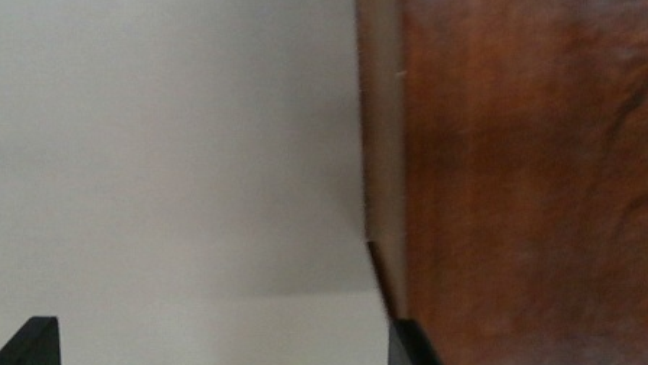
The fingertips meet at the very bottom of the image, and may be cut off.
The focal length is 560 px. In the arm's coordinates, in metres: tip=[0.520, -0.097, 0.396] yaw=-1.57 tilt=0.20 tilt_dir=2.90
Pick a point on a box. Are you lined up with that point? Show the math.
Box: pixel (544, 102)
Where the gripper would land: (268, 83)
Gap right in the picture ~ 0.171 m
Gap up in the picture ~ 0.030 m (as if seen from straight overhead; perspective puts the point's pixel below the landing spot)
Picture right, in the arm's axes = (cos(yaw), sin(yaw)) = (cos(-1.57), sin(-1.57)) = (0.001, -1.000)
Picture up, in the arm's axes = (-sin(yaw), cos(yaw)) = (1.000, 0.001)
Move = gap right * picture right + gap up * picture up = 0.171 * (0.001, -1.000) + 0.030 * (1.000, 0.001) = (0.030, -0.171) m
New position = tip + move = (0.520, -0.097) + (0.030, -0.171) = (0.550, -0.268) m
Distance to move = sqrt(0.030**2 + (-0.171)**2) = 0.174 m
Lined up (within 0.02 m)? 0.174 >= 0.02, so no
